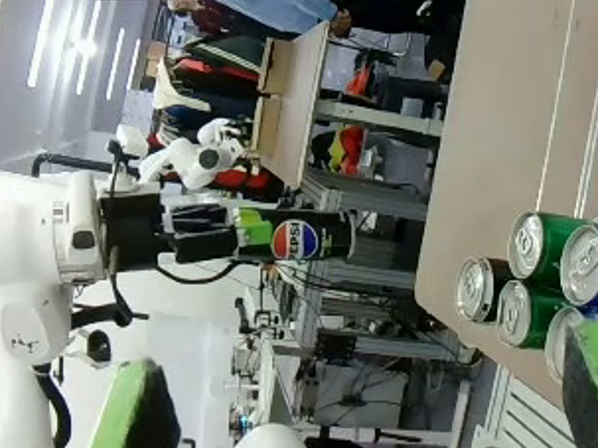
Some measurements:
### For this photo, is the point at (6, 111) or the point at (397, 312) closer to the camera? Return JSON.
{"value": "point at (397, 312)"}

### Estimate the distance between the camera and the point at (484, 40). [m] Return JSON.
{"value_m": 1.00}

### How much is the distance from the point at (253, 377) to the point at (397, 312) in m? Return JSON.
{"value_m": 0.68}

### Distance between the point at (425, 364) and the point at (285, 277) please
[m] Return JSON.
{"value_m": 1.05}

### What's the distance from my viewpoint to the point at (253, 377) in m? Return JSON.
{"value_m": 2.80}

### So how far away from us is the point at (425, 364) in this picture in m? Return JSON.
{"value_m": 3.34}

